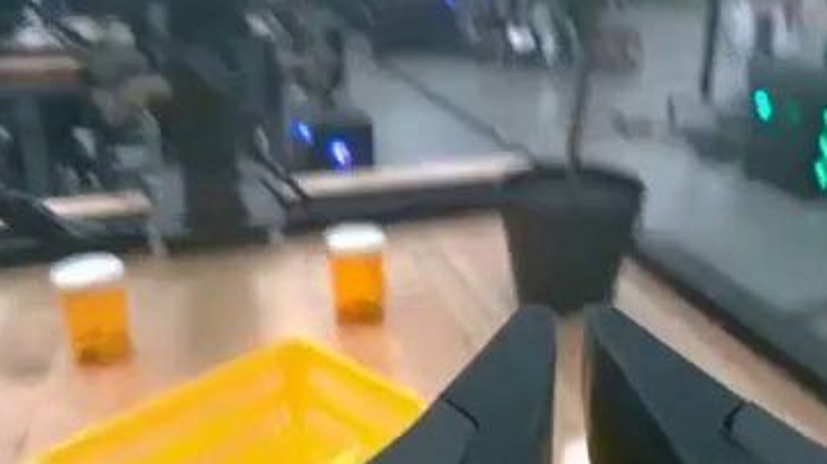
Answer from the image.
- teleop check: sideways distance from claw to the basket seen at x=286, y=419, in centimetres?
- 13.0 centimetres left, roughly.
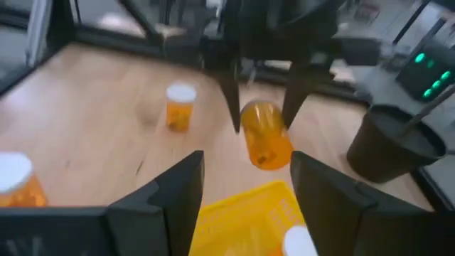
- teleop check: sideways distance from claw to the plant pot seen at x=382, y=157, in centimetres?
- 23.2 centimetres right, roughly.
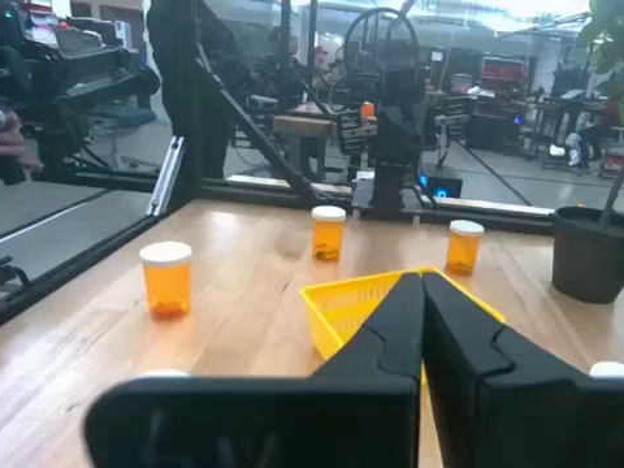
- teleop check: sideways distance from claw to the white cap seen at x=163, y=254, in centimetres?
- 21.4 centimetres left, roughly.
